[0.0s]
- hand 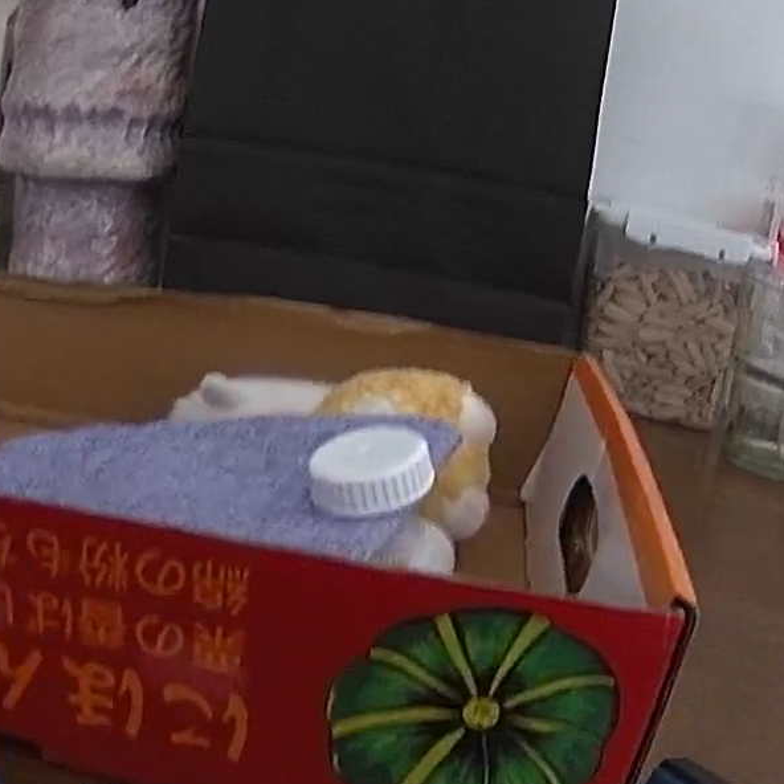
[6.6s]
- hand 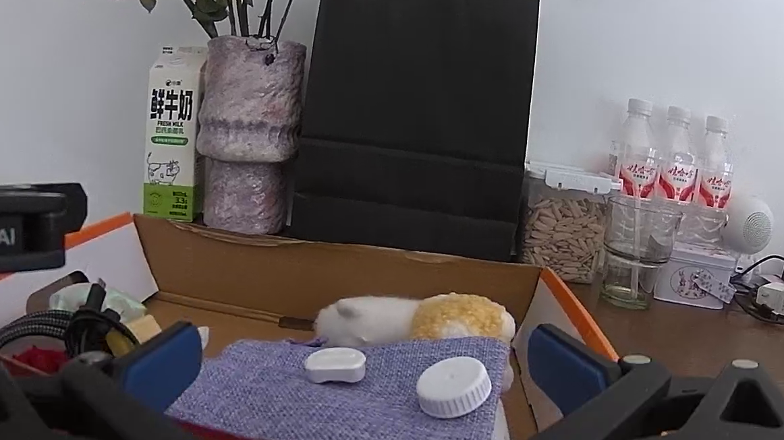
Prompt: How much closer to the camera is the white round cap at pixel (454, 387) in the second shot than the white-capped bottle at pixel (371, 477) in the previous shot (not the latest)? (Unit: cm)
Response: 4.5 cm

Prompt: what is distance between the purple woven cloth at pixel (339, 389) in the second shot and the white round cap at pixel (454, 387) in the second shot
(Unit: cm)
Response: 5.5 cm

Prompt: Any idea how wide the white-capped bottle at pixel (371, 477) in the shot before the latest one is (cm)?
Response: 2.9 cm

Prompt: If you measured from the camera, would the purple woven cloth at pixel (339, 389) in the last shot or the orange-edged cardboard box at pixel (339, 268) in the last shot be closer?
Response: the purple woven cloth

